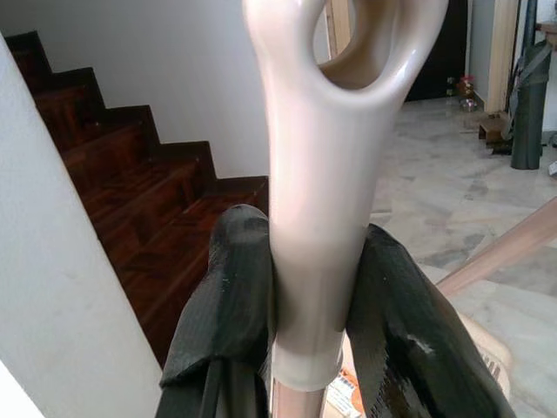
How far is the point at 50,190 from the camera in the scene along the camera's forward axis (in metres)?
0.353

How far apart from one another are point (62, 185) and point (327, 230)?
0.382 m

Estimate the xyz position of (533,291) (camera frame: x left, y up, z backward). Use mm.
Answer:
(-812, -262, -1140)

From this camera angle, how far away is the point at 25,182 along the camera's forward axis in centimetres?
33.1

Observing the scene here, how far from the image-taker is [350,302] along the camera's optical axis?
8.3 cm

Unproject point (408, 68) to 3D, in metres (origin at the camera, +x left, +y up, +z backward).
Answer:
(-0.022, 0.024, -0.061)

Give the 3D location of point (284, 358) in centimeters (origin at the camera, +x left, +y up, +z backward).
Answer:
(-0.1, -4.0, -9.5)

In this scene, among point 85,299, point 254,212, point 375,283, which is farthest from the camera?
point 85,299

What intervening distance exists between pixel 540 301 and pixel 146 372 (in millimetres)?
1164

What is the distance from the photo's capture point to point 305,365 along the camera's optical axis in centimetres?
9.5

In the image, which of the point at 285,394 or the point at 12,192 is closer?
the point at 285,394

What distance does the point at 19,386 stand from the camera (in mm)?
331

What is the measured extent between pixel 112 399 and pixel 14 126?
1.073 feet

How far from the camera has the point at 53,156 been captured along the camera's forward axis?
35.6 cm

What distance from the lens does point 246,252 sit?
7.4 centimetres

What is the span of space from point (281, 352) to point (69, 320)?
0.371 m

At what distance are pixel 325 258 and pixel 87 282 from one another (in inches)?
15.88

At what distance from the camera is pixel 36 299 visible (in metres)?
0.343

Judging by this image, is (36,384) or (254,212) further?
(36,384)

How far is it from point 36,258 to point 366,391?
37.2cm

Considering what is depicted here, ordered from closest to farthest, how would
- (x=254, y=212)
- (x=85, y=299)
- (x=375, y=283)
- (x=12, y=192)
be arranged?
(x=375, y=283), (x=254, y=212), (x=12, y=192), (x=85, y=299)

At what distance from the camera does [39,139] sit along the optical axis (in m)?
0.342

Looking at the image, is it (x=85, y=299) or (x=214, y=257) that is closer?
(x=214, y=257)
